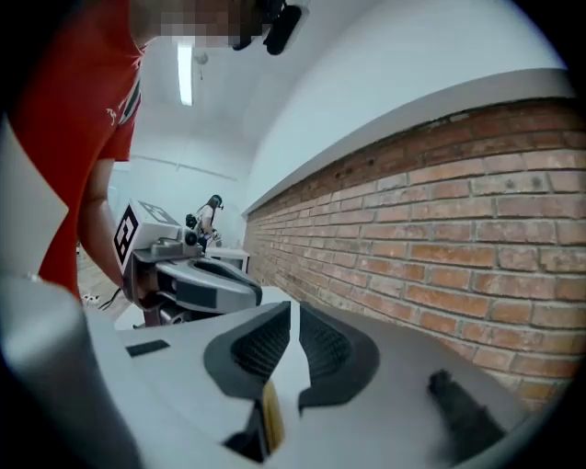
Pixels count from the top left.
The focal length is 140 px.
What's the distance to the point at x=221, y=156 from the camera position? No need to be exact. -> The distance from the camera to the point at x=221, y=156 is 257 cm.
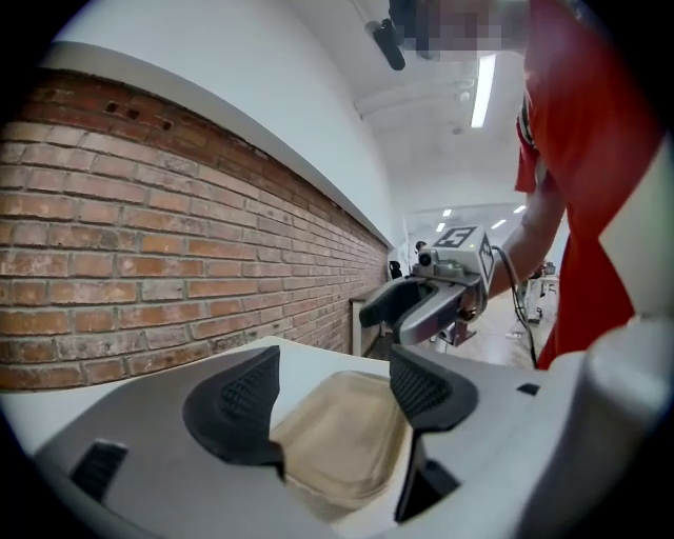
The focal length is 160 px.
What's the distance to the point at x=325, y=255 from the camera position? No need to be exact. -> The distance from the camera to the point at x=325, y=255 is 101 cm.
